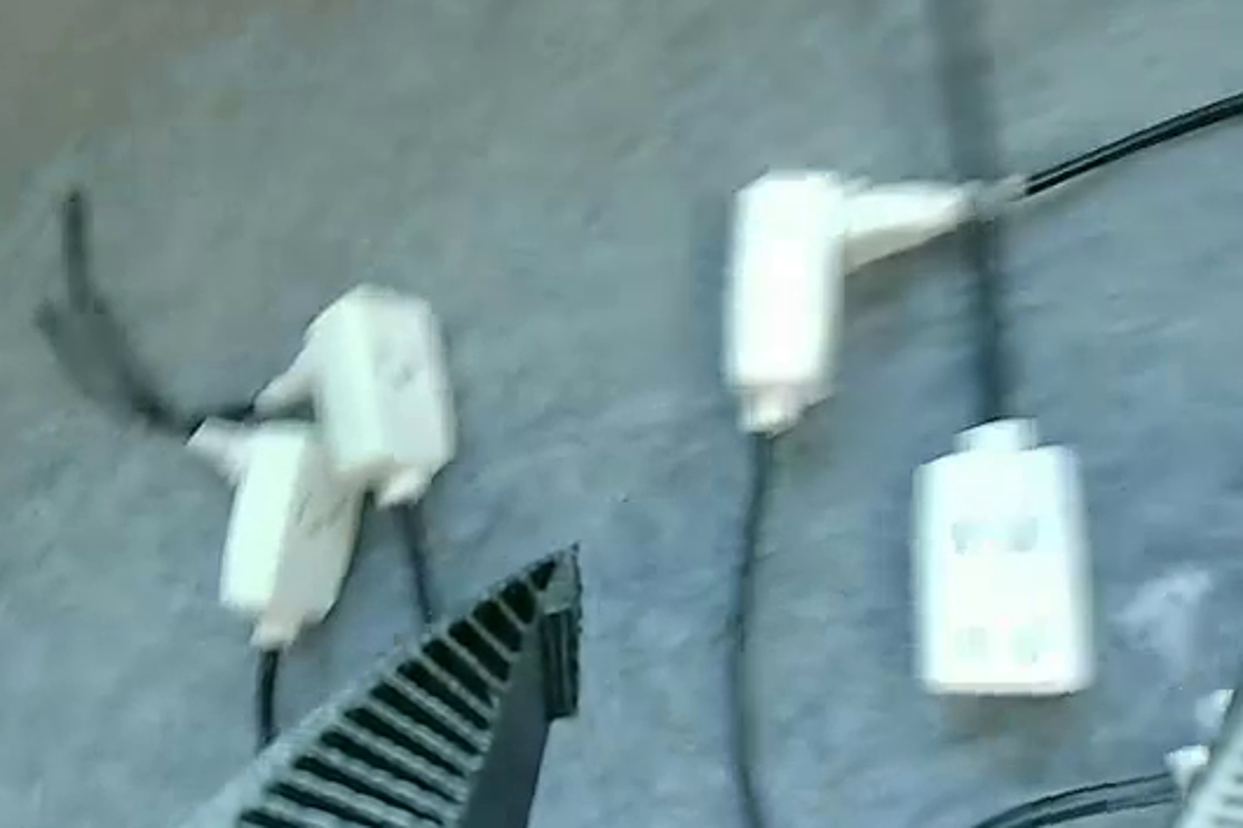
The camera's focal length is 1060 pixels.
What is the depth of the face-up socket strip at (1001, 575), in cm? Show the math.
True span ~ 6.1 cm
Endpoints: (995, 423), (1006, 695)
Apparent span = sqrt((1006 - 995)**2 + (695 - 423)**2) = 272 px
Distance from the camera = focal length * true span / apparent span = 1060 * 6.1 / 272 = 23.8 cm
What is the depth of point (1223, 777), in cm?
8.0
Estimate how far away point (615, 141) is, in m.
0.336
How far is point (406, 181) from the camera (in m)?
0.372
